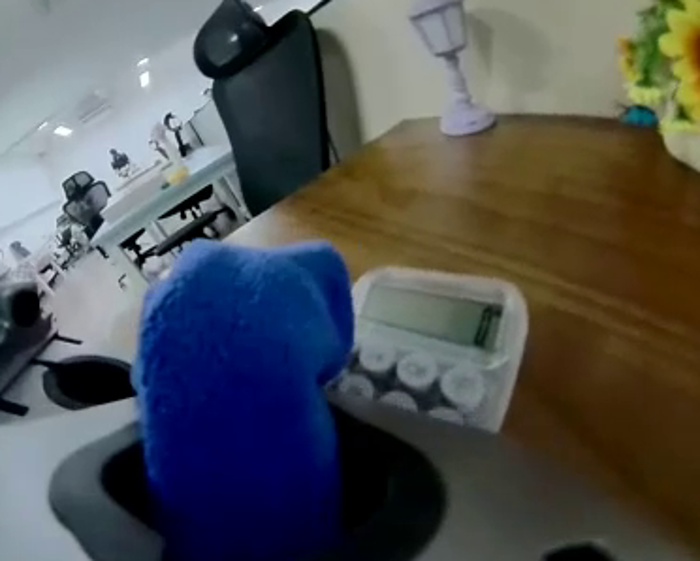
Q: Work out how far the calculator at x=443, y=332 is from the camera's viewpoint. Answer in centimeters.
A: 14.4 cm
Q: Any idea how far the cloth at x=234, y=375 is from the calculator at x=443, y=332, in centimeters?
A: 11.3 cm
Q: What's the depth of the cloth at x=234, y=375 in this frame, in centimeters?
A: 5.5 cm
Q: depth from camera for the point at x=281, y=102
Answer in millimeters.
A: 542 mm
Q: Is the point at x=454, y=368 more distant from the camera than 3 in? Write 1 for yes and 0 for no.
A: 1
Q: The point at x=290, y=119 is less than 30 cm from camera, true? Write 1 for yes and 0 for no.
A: 0
